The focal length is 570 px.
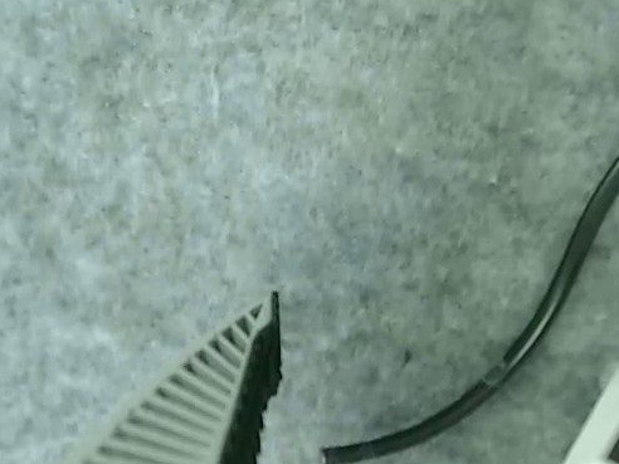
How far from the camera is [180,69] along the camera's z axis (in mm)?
141

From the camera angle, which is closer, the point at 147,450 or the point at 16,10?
the point at 147,450

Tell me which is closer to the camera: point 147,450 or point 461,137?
point 147,450

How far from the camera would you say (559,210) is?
0.149m

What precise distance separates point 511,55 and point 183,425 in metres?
0.121

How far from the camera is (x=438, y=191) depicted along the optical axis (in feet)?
0.481

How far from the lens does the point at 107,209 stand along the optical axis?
0.461 ft

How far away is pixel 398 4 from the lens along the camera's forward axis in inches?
5.70

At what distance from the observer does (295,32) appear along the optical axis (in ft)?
0.469

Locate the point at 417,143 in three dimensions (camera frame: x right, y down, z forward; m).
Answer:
(0.028, -0.023, 0.146)

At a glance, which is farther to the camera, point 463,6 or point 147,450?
point 463,6

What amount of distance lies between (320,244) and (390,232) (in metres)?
0.019

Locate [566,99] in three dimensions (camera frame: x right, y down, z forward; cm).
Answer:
(6.9, -3.5, 14.9)

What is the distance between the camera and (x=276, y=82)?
0.143 m

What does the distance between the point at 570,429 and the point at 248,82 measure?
124mm

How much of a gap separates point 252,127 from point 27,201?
56 mm

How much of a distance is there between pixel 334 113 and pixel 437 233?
0.041 meters

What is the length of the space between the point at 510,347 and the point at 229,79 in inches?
3.95

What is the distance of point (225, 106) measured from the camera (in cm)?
14.2

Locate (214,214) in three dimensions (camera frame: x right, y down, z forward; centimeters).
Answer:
(-2.4, -0.4, 14.2)

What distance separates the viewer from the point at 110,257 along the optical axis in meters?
0.141
